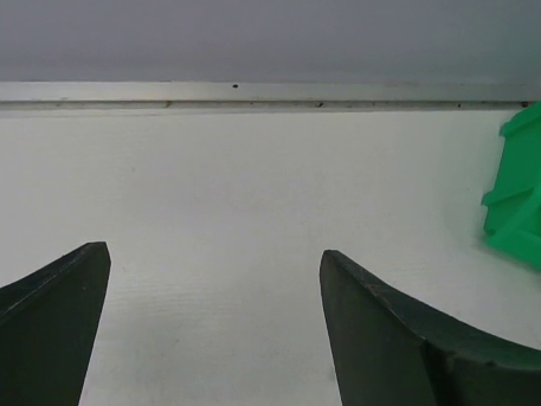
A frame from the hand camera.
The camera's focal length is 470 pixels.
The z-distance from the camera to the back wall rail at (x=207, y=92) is 0.479 m.
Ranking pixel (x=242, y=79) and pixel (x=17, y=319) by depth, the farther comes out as pixel (x=242, y=79).
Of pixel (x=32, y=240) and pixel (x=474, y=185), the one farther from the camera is pixel (x=474, y=185).
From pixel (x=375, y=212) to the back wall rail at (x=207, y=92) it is 0.211 m.
